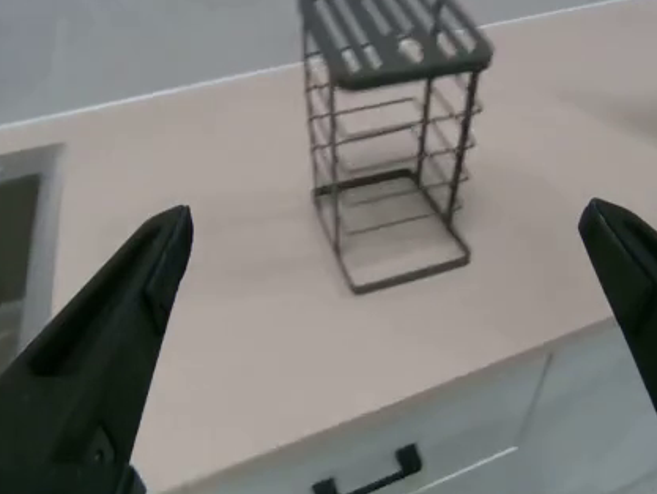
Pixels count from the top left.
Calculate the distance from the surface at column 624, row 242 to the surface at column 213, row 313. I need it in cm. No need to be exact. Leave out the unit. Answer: 41
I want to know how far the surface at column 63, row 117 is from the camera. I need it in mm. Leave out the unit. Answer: 733
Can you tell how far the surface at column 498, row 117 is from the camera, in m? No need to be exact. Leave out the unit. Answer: 0.70
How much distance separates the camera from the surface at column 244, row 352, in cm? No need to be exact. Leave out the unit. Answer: 44
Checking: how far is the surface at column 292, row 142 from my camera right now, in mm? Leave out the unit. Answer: 668
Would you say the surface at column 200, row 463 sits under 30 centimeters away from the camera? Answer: No.
